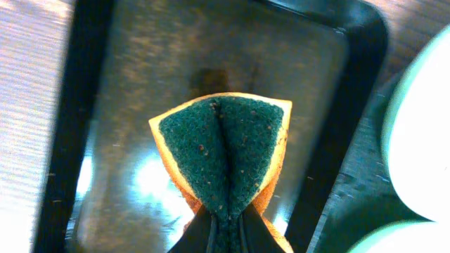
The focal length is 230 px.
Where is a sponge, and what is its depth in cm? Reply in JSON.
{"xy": [221, 134], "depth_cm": 8.8}
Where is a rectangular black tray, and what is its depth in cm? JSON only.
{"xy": [297, 50], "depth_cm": 17.5}
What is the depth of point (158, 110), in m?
0.17
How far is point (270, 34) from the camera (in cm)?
17.1
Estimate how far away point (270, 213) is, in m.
0.20
